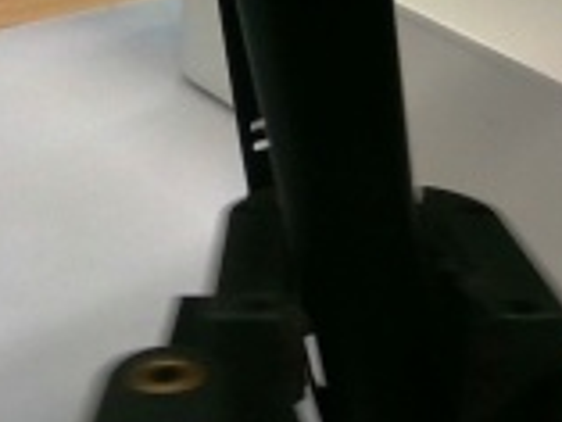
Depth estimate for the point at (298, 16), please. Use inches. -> 3.0 inches
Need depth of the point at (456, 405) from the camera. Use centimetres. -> 8.3 centimetres
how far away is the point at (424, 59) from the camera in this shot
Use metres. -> 0.308 metres
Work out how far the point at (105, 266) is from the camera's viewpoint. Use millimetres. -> 300 millimetres
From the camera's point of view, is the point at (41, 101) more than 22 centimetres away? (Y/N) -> Y
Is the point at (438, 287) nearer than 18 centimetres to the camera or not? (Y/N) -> Y
